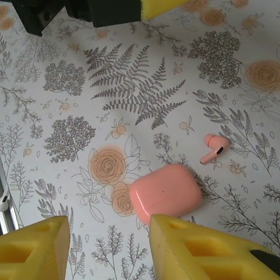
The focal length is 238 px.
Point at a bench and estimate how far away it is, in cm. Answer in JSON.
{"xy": [111, 88], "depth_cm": 29.2}
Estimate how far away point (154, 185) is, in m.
0.21
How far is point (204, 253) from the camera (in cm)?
7.3
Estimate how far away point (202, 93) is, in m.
0.26
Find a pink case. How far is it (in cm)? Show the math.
Position in the image: (165, 193)
Endpoints: (134, 209), (196, 180)
Size in pixels = sqrt((196 - 134)^2 + (209 - 180)^2) = 68 px
Real size ≈ 6.1 cm
Depth = focal length * real size / size in pixels = 238 * 6.1 / 68 = 21.3 cm
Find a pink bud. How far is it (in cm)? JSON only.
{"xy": [214, 149], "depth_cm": 22.0}
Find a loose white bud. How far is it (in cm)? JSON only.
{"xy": [0, 202], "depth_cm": 26.6}
